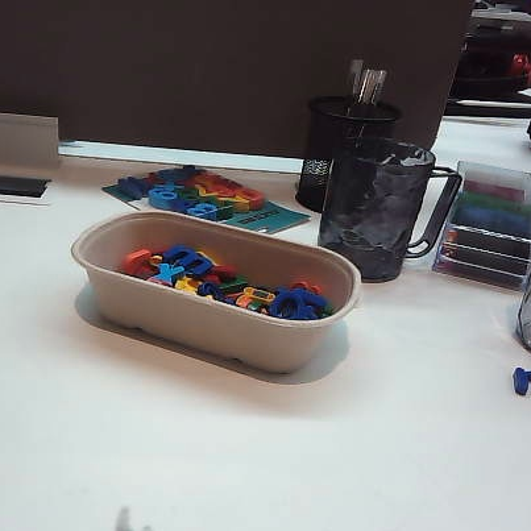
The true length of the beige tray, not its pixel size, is 0.17m.
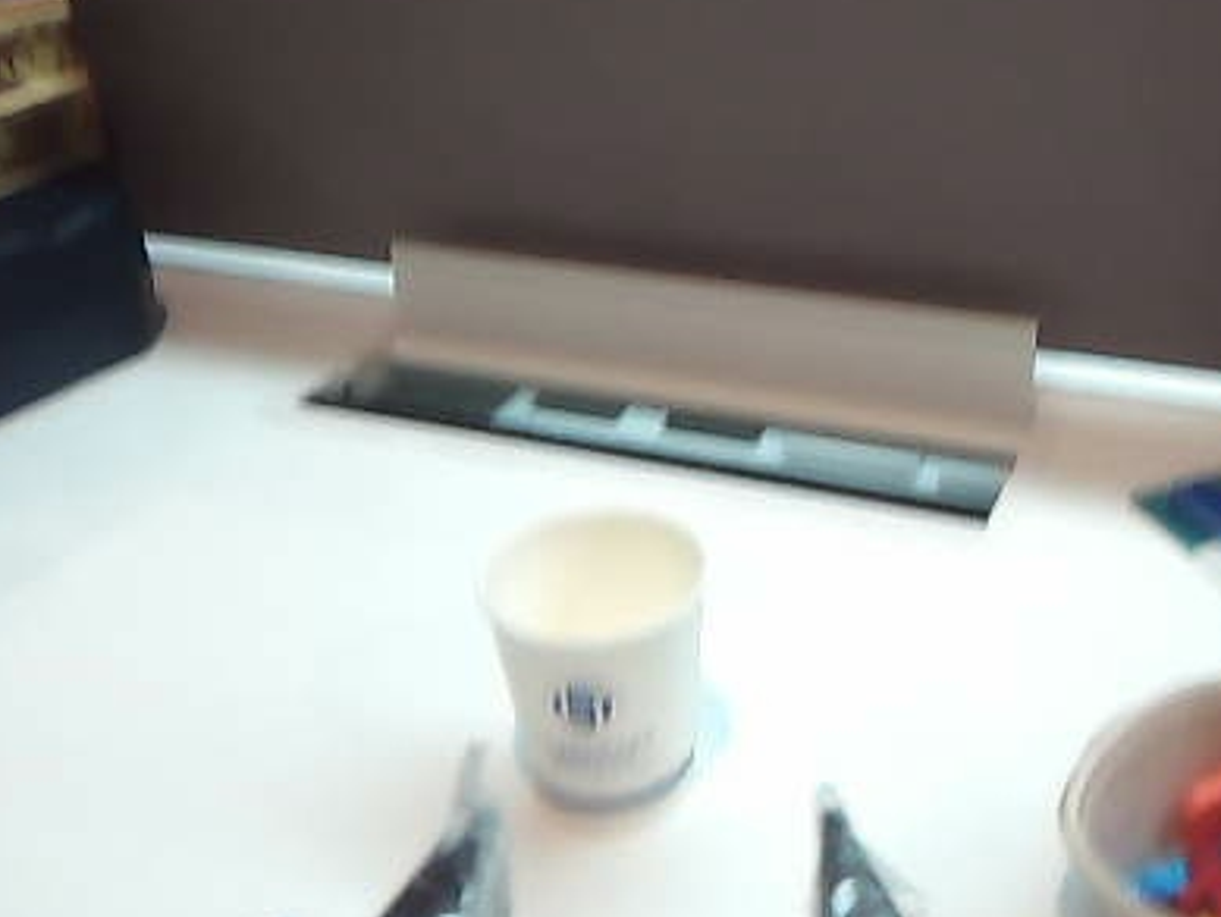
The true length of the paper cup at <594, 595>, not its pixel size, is 0.09m.
